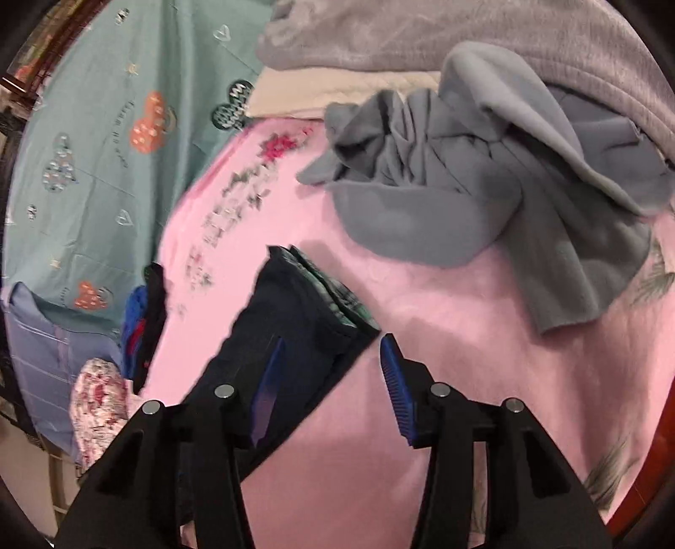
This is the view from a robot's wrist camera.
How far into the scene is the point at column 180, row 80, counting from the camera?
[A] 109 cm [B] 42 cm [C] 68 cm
B
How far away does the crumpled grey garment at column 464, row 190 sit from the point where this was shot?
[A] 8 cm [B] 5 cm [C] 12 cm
C
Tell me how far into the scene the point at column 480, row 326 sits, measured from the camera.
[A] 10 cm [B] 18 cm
A
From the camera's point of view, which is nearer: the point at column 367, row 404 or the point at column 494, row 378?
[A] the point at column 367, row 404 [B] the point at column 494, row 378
B
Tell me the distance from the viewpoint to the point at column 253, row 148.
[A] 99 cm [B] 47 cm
B
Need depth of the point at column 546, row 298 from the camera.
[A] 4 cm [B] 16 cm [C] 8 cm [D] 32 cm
C
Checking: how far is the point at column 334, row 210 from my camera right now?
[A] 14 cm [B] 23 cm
B
